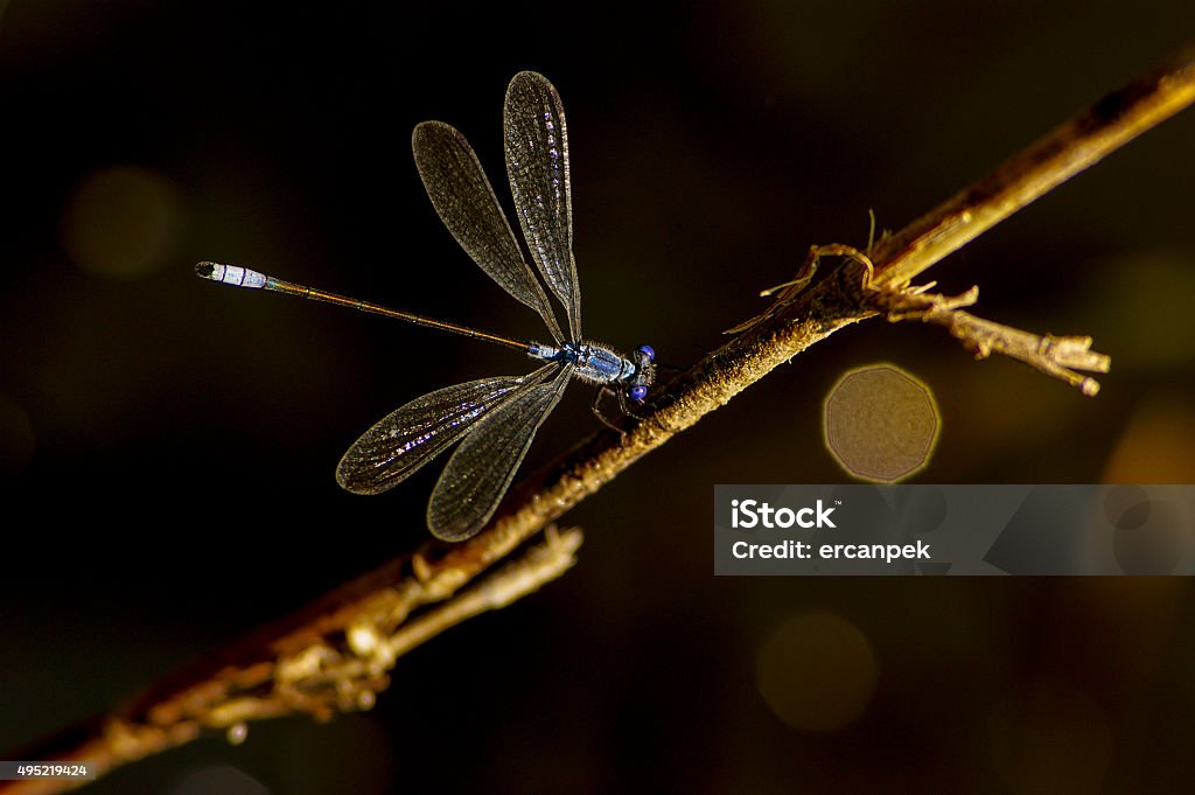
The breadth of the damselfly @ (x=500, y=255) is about 3.8 cm.
